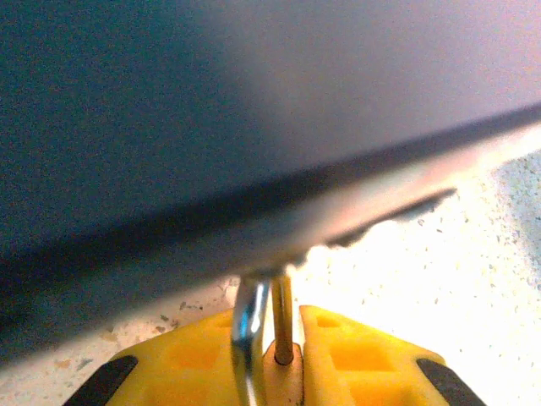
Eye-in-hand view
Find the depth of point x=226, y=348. 67 mm
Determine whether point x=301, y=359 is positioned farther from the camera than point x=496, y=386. no
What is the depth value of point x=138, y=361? 62 mm
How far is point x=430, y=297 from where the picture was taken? 140 mm
